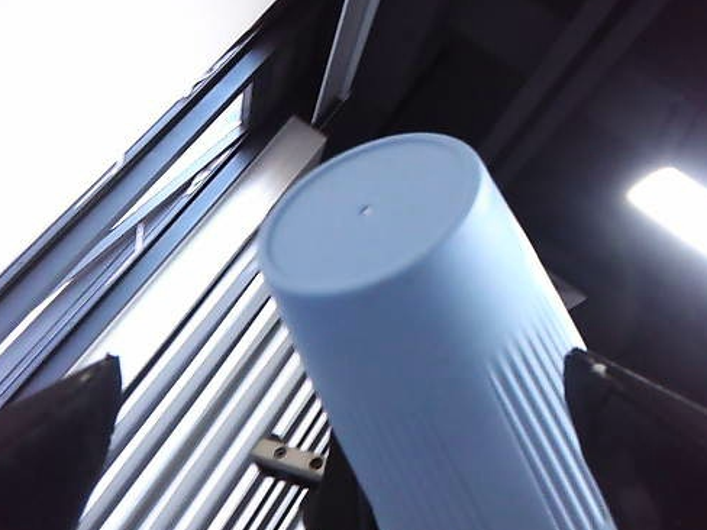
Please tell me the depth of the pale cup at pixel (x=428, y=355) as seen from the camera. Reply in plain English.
Approximately 16.8 cm.
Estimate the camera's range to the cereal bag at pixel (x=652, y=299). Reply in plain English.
I can't see the cereal bag here.
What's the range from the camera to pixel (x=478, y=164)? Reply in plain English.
The camera is 19.0 cm from pixel (x=478, y=164).
